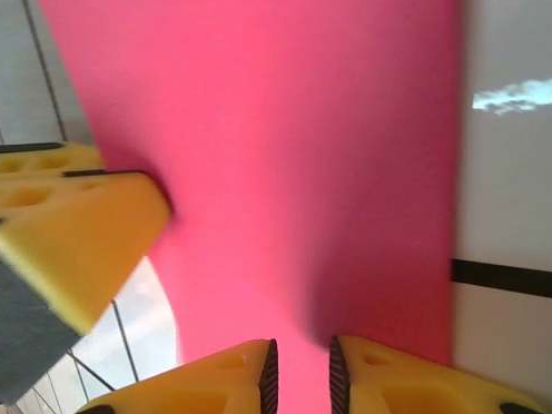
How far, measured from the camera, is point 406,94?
6.5cm

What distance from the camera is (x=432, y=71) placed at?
0.201ft

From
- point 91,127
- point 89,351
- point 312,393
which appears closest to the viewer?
point 312,393

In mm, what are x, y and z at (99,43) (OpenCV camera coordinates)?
(-46, -43, 116)

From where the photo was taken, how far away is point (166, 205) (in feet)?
0.41

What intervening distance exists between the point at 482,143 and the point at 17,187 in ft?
0.36

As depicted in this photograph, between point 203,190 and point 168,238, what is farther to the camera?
point 168,238

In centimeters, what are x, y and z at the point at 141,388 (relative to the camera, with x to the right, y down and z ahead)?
(-2.1, 2.8, 7.0)

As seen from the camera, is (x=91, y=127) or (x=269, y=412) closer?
(x=269, y=412)

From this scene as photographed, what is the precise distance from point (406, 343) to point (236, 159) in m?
0.05

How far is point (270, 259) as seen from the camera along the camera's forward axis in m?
0.10

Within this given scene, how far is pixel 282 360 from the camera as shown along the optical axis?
111 millimetres

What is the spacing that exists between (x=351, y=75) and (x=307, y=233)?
33 millimetres

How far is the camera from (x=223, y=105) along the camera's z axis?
0.10m

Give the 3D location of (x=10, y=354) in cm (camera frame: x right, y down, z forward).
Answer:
(-6.6, 3.7, 11.2)

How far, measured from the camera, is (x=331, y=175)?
0.08m

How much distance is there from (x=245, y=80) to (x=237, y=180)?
0.077ft

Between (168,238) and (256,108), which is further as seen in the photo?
(168,238)

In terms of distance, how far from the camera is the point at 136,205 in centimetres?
11.6

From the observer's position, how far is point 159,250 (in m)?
0.14

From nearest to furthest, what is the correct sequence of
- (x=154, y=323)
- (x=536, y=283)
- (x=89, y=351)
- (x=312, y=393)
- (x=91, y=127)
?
(x=536, y=283) < (x=312, y=393) < (x=91, y=127) < (x=154, y=323) < (x=89, y=351)

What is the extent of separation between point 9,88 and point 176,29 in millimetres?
153

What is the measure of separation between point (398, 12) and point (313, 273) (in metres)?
0.05
